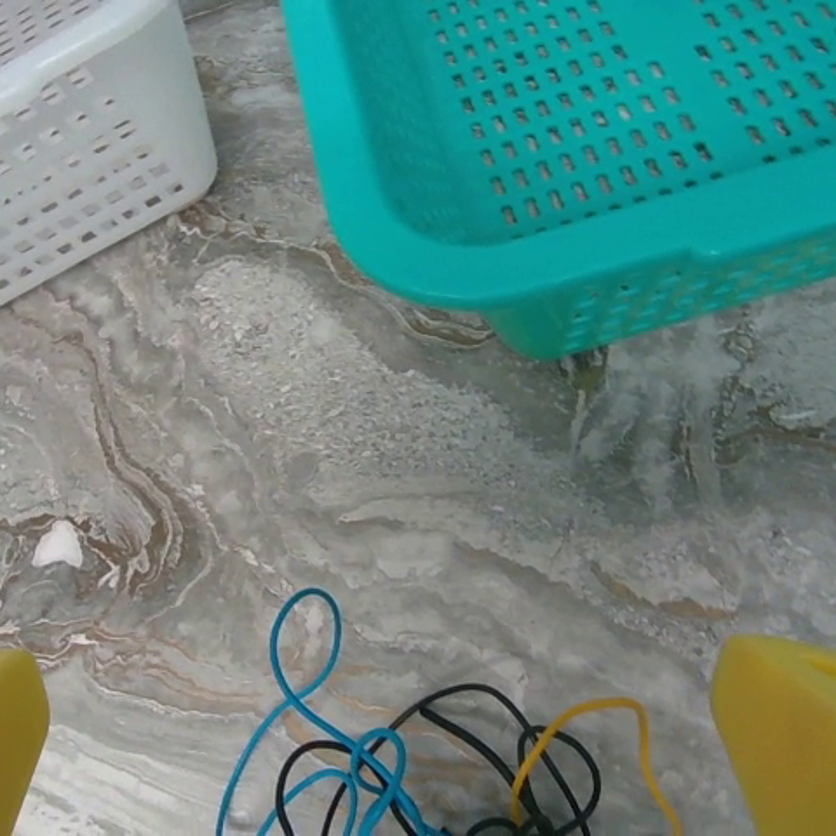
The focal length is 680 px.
To move the white basket at pixel column 11, row 134 away from the middle of the image, do I slide it right or left?
left
After a pan to centre the teal basket at pixel column 587, row 173 that stops halfway, on which side of centre does the teal basket at pixel column 587, row 173 remain, right or left?
right
